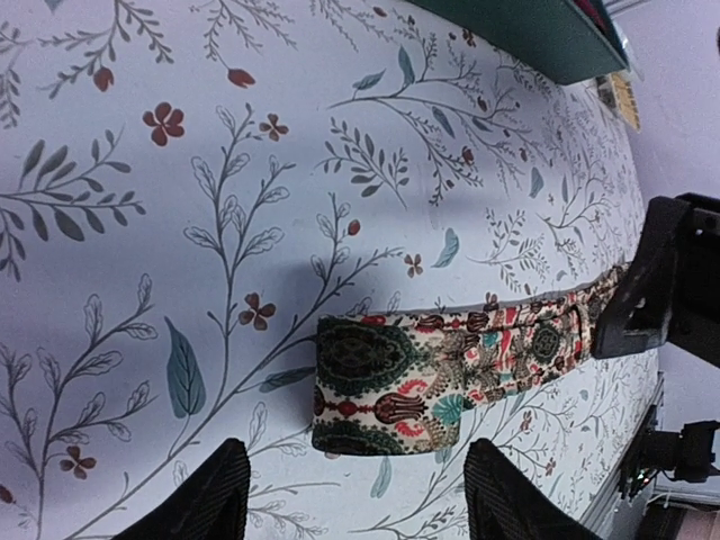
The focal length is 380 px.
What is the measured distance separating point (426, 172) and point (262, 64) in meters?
0.102

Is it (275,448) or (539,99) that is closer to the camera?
(275,448)

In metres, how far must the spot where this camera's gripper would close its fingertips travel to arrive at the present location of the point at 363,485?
0.081

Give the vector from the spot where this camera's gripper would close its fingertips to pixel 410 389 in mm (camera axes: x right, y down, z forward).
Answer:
(18, -9, 33)

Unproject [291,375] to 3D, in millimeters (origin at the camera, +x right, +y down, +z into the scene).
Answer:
(-25, 43, 144)

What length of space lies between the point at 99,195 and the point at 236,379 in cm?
8.2

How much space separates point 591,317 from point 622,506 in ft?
1.285

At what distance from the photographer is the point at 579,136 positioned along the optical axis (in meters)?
0.366

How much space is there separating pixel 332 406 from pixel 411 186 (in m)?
0.117

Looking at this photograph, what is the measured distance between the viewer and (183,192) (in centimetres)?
12.7

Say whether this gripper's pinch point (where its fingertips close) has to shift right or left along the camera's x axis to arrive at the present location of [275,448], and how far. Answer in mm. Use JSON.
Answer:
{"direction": "left", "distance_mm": 32}

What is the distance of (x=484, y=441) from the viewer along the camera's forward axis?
87 millimetres

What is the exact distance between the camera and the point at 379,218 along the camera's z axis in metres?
0.179

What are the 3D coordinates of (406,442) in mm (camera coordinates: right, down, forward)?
(17, 62, 124)

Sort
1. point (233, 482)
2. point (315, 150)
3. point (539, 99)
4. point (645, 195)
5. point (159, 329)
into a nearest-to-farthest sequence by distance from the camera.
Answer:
point (233, 482) → point (159, 329) → point (315, 150) → point (539, 99) → point (645, 195)

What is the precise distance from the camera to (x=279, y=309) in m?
0.145

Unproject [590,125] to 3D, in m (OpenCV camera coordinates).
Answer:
(0.293, -0.175, 0.400)

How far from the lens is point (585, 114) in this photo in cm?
39.6

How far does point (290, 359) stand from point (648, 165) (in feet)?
2.406

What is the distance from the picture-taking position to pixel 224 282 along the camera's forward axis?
0.437 ft

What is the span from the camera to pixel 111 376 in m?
0.106

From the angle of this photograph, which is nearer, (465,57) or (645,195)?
(465,57)

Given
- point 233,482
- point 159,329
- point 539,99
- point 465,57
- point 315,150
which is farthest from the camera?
point 539,99

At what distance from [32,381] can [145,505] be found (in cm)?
5.8

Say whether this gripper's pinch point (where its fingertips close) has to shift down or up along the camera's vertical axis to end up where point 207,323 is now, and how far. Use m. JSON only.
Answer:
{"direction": "up", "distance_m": 0.031}

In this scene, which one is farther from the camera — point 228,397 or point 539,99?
point 539,99

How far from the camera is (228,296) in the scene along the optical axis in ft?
0.438
